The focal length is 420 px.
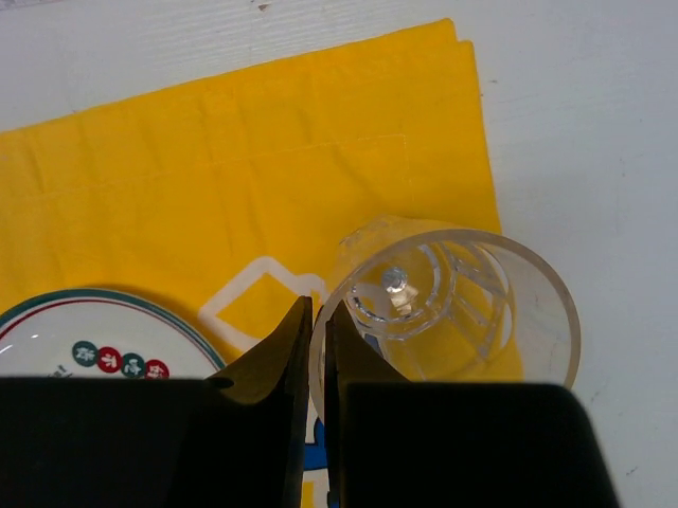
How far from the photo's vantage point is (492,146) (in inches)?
9.58

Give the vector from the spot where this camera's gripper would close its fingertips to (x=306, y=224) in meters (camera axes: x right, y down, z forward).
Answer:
(-0.014, -0.038, 0.105)

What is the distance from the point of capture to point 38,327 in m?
0.262

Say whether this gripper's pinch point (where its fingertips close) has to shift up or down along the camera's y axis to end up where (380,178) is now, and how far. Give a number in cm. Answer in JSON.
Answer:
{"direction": "up", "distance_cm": 6.6}

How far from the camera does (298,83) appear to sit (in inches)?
9.61

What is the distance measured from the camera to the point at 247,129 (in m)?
0.249

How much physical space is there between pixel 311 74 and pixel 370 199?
81 mm

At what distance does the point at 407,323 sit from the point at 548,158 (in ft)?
0.420

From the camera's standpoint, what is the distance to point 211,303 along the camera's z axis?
0.264 m

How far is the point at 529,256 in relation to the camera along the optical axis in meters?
0.224

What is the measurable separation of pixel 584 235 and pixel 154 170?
265 millimetres

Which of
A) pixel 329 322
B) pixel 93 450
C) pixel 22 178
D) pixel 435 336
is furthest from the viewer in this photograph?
pixel 22 178

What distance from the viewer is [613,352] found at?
25.6 centimetres

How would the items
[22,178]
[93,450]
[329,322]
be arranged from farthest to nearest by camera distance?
[22,178], [329,322], [93,450]

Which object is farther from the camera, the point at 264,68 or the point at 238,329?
the point at 238,329

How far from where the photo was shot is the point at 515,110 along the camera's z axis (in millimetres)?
240

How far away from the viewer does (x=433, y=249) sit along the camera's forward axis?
229mm

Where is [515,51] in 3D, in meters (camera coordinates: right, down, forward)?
(0.101, -0.120, 0.236)

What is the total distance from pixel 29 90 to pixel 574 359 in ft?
1.205

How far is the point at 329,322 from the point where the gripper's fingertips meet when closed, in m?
0.034

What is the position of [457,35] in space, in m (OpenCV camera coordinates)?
(0.068, -0.130, 0.237)

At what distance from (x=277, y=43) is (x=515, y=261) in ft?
0.609

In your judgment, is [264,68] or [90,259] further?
[90,259]

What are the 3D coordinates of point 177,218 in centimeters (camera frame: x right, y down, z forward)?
(-10.1, -2.6, 25.9)

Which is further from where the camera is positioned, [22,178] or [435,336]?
[22,178]

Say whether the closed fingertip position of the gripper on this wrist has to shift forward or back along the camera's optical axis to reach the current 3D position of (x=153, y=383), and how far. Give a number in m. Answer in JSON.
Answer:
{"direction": "back", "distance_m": 0.116}

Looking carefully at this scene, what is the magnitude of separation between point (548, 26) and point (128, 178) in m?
0.265
